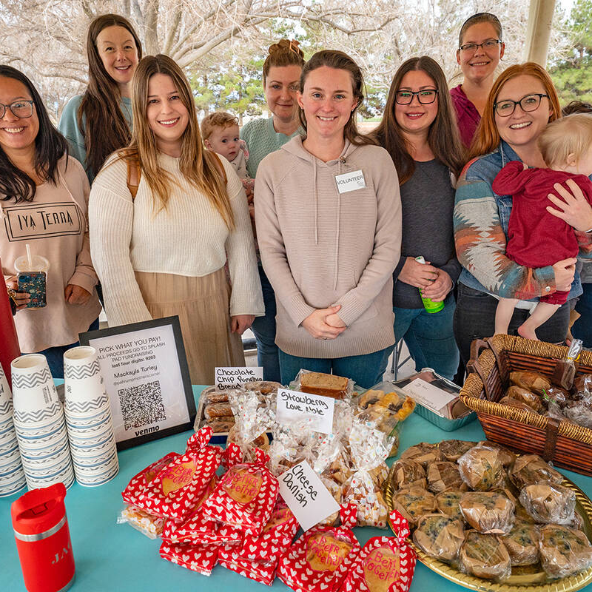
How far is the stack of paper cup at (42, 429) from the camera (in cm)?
102.4
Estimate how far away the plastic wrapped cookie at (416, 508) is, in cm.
99.1
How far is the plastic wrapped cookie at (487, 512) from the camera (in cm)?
91.0
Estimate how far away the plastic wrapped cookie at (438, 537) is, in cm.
91.2
